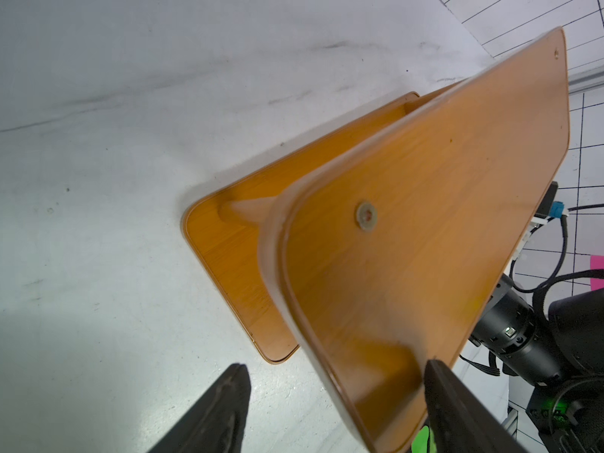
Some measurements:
distance from camera to the spot at pixel column 275, row 116: 0.213 metres
estimated depth of the spot at pixel column 458, row 43: 0.366 metres
the spot at pixel column 71, row 284 distance to camera: 0.154 metres
the spot at pixel column 139, row 172 camera range: 0.168 metres
depth reading for the spot at pixel column 122, row 429: 0.168 metres
the spot at pixel column 156, row 341 vs the spot at pixel column 465, row 129 nearer: the spot at pixel column 465, row 129
distance between the spot at pixel column 122, row 429 and the spot at pixel column 275, row 116: 0.223 metres
Euclidean distance the spot at pixel column 71, row 284 to the spot at pixel column 458, row 43: 0.514 metres
